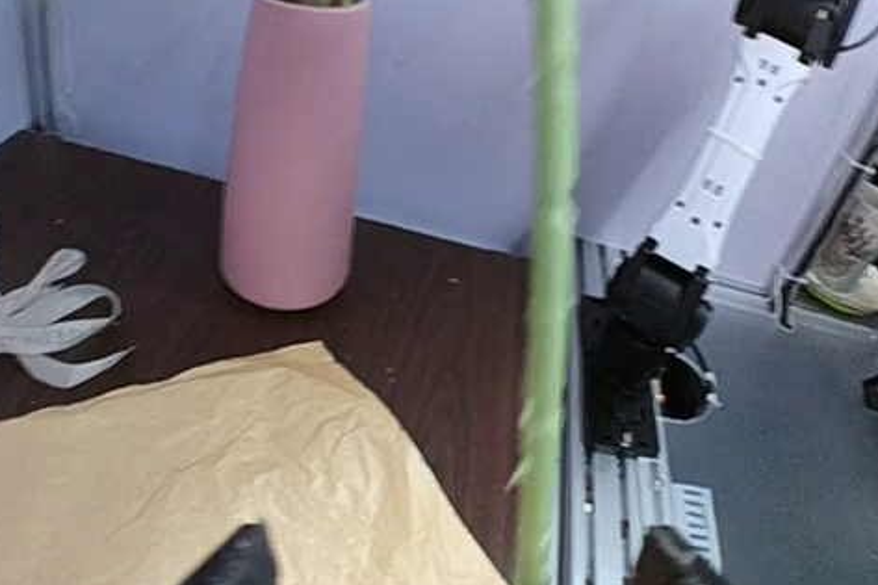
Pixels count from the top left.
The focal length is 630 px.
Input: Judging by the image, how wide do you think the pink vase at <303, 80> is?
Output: 10.0 cm.
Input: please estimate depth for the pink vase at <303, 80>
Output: 42.7 cm.
